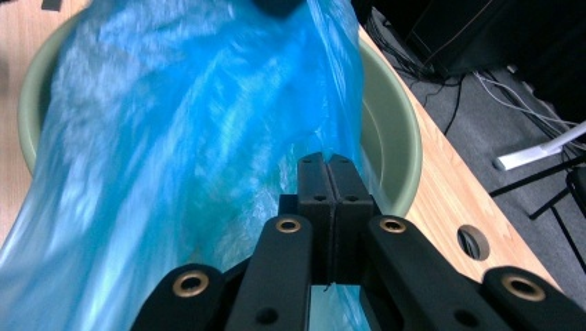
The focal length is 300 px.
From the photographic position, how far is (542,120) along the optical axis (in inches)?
66.38

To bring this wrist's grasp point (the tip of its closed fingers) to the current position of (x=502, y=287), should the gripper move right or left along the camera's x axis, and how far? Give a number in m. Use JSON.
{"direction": "right", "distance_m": 0.029}

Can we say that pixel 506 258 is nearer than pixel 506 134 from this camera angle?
Yes

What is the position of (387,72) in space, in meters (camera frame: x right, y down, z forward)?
(0.068, -0.067, 0.215)

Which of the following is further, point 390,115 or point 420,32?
point 420,32

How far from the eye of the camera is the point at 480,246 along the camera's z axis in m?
0.403

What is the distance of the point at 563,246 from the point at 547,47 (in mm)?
1151

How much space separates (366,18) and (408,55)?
0.993 ft

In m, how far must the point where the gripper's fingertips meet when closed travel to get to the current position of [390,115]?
0.120

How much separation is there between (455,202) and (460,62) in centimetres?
139.1

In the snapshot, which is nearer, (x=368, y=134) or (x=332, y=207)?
(x=332, y=207)

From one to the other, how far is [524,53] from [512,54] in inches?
3.46

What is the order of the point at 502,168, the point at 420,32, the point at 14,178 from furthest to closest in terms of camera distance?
the point at 420,32 → the point at 502,168 → the point at 14,178

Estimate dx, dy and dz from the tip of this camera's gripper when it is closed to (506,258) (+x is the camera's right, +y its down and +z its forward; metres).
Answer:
(0.281, 0.120, 0.291)

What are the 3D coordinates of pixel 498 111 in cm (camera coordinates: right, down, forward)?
(114.7, -30.2, 166.3)

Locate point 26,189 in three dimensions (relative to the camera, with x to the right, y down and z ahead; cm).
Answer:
(-26.5, 2.5, 29.8)

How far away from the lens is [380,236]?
0.222ft

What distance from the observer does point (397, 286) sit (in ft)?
0.186

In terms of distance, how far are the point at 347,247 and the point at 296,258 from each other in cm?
2.4

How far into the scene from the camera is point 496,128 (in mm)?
1574

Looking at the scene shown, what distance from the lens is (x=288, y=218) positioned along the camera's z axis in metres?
0.075

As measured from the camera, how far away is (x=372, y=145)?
219 mm

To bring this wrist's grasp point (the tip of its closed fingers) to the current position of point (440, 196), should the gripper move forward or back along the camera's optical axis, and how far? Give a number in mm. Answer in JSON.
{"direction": "forward", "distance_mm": 316}

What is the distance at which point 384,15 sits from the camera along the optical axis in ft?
5.591

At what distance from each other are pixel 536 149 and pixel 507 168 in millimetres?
268

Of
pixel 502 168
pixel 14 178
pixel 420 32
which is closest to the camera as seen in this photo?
pixel 14 178

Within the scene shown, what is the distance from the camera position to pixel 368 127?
228 mm
